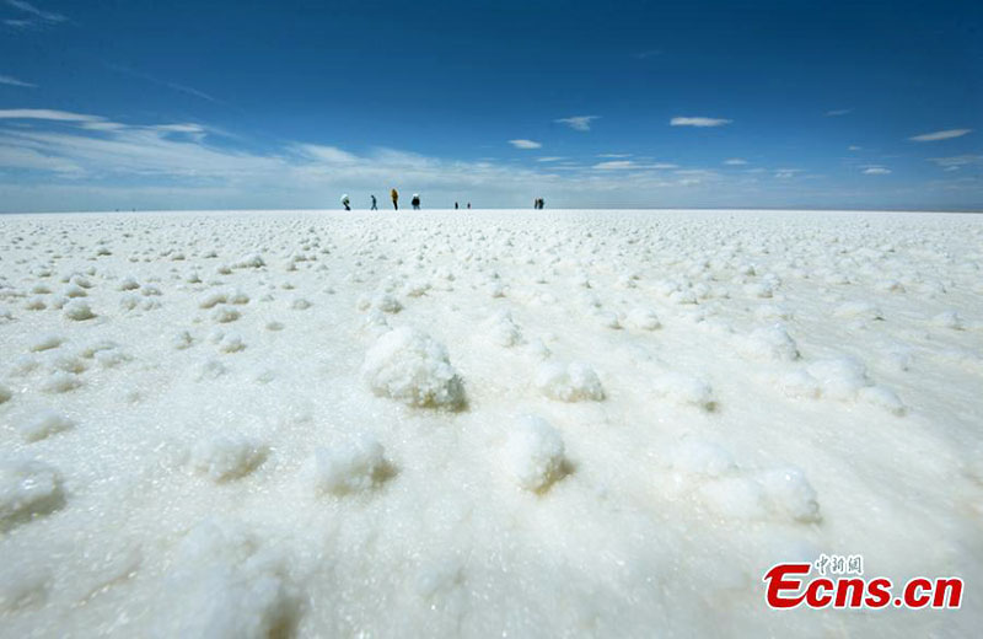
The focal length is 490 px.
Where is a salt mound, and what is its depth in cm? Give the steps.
Pixel: (763, 495)
Opposite edges: (699, 493), (816, 499)
Size in pixels = √((816 - 699)² + (499 - 493)²) = 117 px
Real size ≈ 9.0 cm
Distance from the camera = focal length × real size / size in pixels = 490 × 9.0 / 117 = 37.7 cm
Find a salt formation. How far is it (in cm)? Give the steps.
Pixel: (413, 370)
Opposite edges: (369, 350), (463, 395)
Size in pixels = √((463 - 369)² + (395 - 350)²) = 104 px
Real size ≈ 10.9 cm
Distance from the camera = focal length × real size / size in pixels = 490 × 10.9 / 104 = 51.4 cm
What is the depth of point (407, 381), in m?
0.501
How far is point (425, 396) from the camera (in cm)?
50.3
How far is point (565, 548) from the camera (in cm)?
35.1
